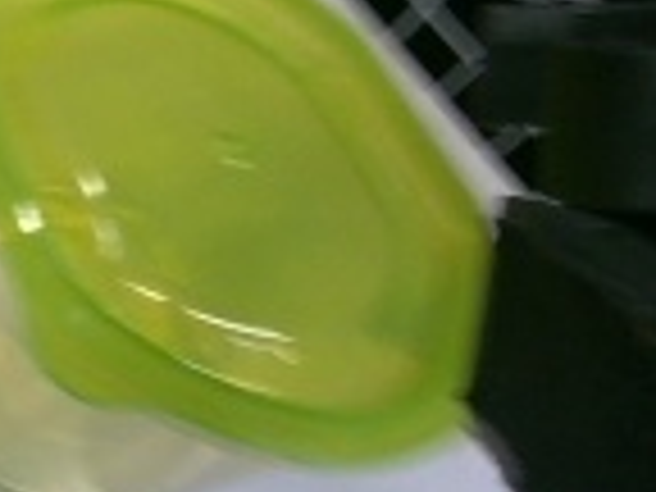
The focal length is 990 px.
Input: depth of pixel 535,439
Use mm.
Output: 97 millimeters from the camera.
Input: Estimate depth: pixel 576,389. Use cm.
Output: It's roughly 9.2 centimeters from the lens.
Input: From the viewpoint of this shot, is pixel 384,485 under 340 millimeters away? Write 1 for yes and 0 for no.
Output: 0
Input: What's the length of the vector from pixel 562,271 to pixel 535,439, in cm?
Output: My estimate is 1.6 centimeters.
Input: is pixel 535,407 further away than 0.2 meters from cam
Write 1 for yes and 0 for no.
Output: 0
